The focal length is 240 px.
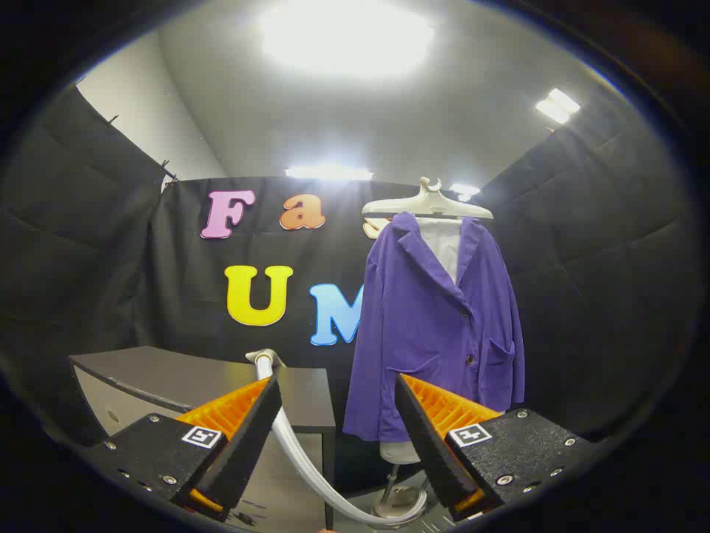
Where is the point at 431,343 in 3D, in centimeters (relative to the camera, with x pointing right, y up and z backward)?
(15.7, -17.6, -44.9)

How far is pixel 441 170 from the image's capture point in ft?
8.753

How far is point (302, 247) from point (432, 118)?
73.98 inches

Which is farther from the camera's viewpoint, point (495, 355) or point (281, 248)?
point (281, 248)

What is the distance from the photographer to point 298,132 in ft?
6.232

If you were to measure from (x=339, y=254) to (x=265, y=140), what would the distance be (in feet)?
5.804

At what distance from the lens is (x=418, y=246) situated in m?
0.501

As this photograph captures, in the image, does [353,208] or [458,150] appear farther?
[458,150]

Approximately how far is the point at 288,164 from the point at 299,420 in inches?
108.89

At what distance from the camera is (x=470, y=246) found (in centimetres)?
52.1

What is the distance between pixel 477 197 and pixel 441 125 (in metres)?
1.245

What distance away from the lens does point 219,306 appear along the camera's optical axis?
0.888 m

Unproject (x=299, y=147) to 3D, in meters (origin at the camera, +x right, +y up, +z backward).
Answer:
(-0.533, 1.395, -2.151)

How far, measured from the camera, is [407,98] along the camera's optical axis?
1510 mm

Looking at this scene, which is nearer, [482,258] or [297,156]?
[482,258]

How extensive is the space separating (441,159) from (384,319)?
8.801ft

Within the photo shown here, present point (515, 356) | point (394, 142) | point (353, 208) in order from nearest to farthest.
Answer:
point (515, 356) < point (353, 208) < point (394, 142)

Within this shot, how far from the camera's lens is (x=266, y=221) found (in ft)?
3.501

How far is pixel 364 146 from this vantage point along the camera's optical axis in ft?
7.324

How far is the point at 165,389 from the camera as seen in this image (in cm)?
26.0

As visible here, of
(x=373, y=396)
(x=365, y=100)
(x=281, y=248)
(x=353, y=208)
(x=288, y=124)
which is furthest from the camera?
(x=288, y=124)

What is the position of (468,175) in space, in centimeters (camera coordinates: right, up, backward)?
(150.7, 137.8, -273.5)

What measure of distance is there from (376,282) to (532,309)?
0.728 metres
